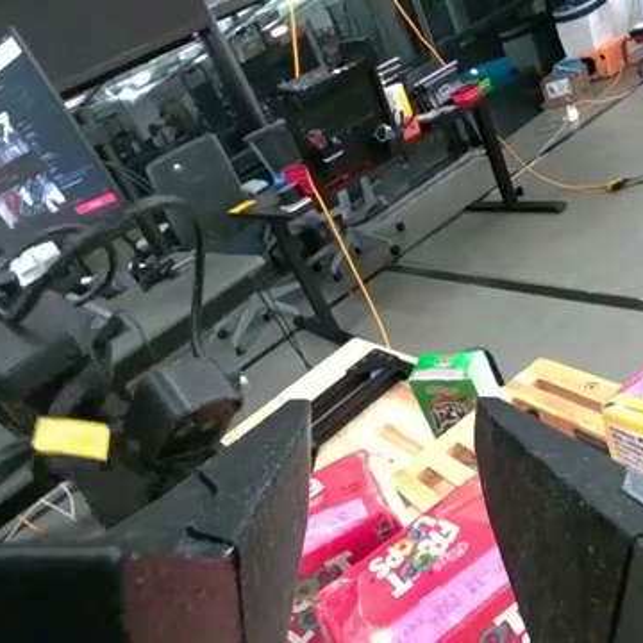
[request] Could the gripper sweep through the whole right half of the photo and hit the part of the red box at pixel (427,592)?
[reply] yes
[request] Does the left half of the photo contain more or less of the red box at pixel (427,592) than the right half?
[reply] less
